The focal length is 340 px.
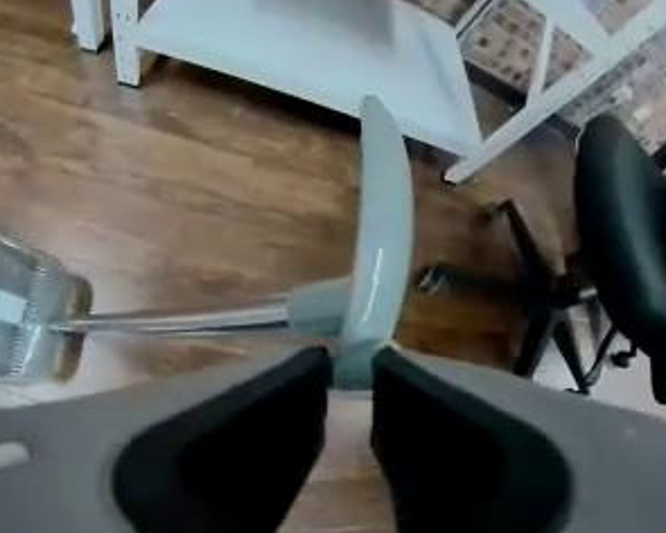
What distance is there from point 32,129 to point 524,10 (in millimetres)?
1577

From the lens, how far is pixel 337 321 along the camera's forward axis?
121mm

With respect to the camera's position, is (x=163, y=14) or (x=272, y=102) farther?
(x=272, y=102)

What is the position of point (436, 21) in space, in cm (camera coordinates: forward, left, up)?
(98.3, -37.5, 86.1)

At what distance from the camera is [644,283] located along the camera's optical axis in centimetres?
40.4

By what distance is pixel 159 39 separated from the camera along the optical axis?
22.22 inches

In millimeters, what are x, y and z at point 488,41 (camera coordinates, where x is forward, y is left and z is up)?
(1080, -626, 865)

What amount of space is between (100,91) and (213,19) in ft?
1.062

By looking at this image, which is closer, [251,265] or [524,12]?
[251,265]

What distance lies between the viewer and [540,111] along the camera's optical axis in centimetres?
68.6

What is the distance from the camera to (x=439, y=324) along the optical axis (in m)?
0.863

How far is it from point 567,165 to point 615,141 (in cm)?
107.6

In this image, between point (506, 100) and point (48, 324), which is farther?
point (506, 100)

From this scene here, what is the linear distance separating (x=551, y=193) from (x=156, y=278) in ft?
4.757

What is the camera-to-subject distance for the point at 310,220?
31.40 inches

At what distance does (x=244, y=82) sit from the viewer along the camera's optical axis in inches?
32.19

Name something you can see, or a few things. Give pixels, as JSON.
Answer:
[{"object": "handle", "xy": [382, 197]}]

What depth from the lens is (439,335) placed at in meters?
0.856
